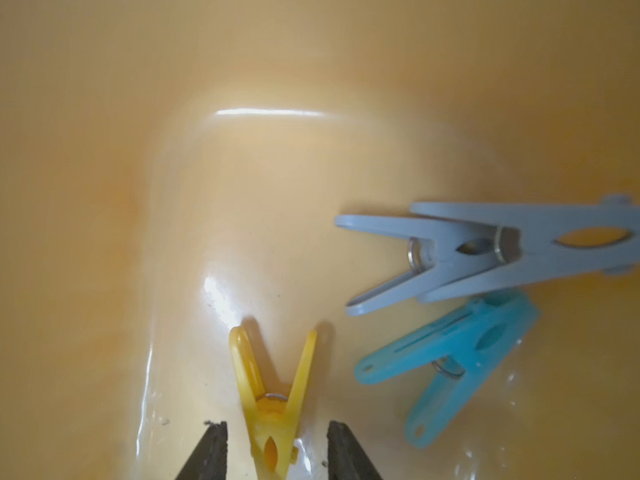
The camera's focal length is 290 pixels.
Suppose the yellow peg seen at (x=269, y=426) and the teal peg seen at (x=456, y=359) swapped positions. From the camera's view, which side of the teal peg seen at (x=456, y=359) would the yellow peg seen at (x=269, y=426) sit on, right or left?
Answer:
Right
In standard image pixel coordinates, would the check x(the teal peg seen at (x=456, y=359)) < x(the yellow peg seen at (x=269, y=426)) pass?
Answer:
No
A curtain is raised over the photo from its bottom edge. Which of the teal peg seen at (x=456, y=359) or the grey peg seen at (x=501, y=248) gets covered first?
Answer:
The teal peg
Which side edge of the frame is the grey peg seen at (x=501, y=248) farthest from: right or left?
Answer:
Left
Does the grey peg seen at (x=501, y=248) come after or before the image centre in a right-to-left scan?
Answer:
Before
